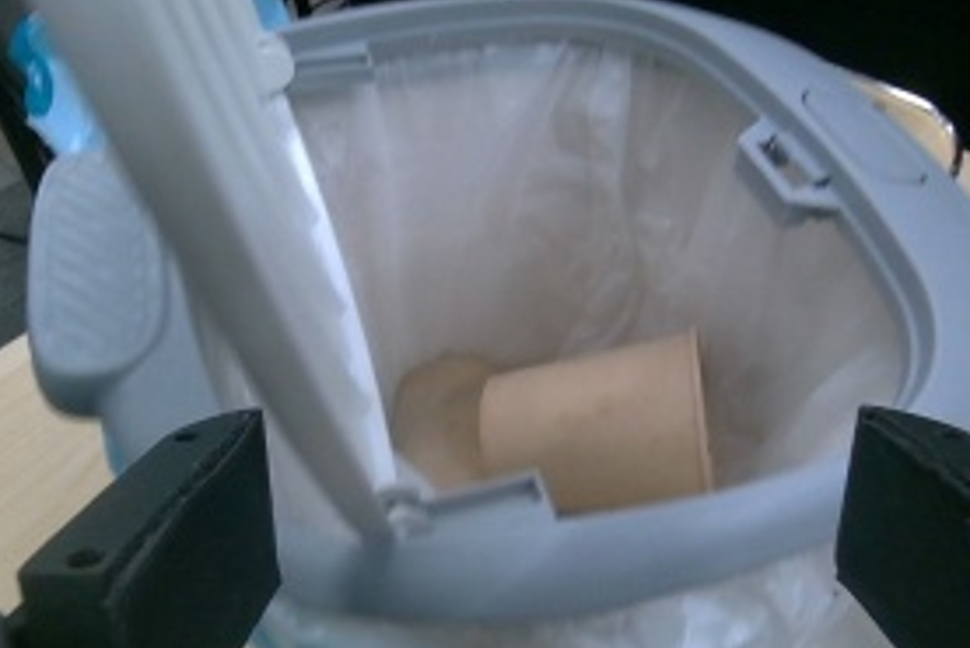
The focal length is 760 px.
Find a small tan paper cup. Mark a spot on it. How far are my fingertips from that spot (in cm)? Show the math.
Where the fingertips would meet: at (548, 453), depth ≈ 11.4 cm
Small tan paper cup: at (593, 418), depth ≈ 27.6 cm
Forward = object depth − fingertip depth = 27.6 − 11.4 = 16.2 cm
Right of the fingertips ≈ 3.0 cm
Down from the fingertips ≈ -0.2 cm
Straight-line distance = √(forward² + right² + down²) = √(16.2² + 3.0² + (-0.2)²) = 16.5 cm
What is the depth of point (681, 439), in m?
0.27
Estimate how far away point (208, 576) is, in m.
0.08
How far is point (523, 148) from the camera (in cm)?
27.7
